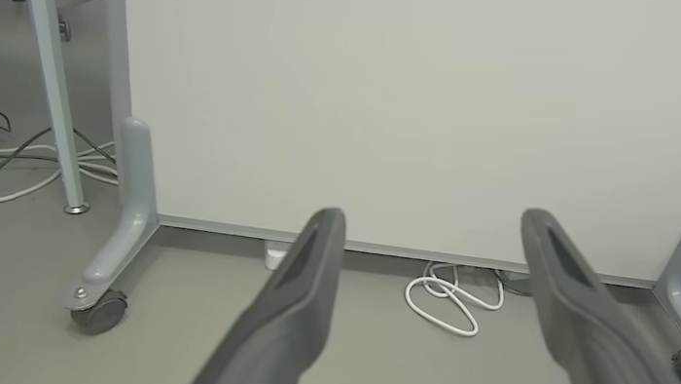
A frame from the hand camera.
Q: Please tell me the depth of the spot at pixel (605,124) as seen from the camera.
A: Roughly 27 in from the viewpoint.
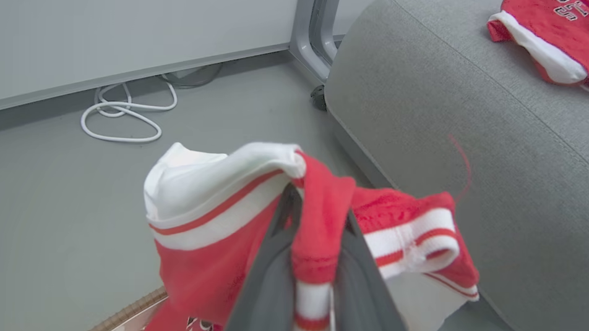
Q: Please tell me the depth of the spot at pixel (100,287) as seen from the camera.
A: Roughly 18 in from the viewpoint.
